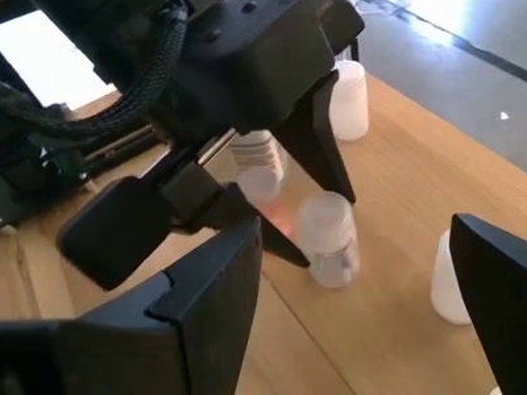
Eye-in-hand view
Input: Is the bottle at <256, 149> on the left or right of the gripper as seen in the photo? Reply in plain English.
Output: Hmm, left.
Input: How far are the pincers' tips from the white cap at <327, 229> in inches? Reply in plain English.
Output: 5.1 inches, roughly.
Input: What is the projected distance from the fingertips to the bottle at <256, 149> along the approach direction in inches? Reply in plain English.
Output: About 7.0 inches, forward only.
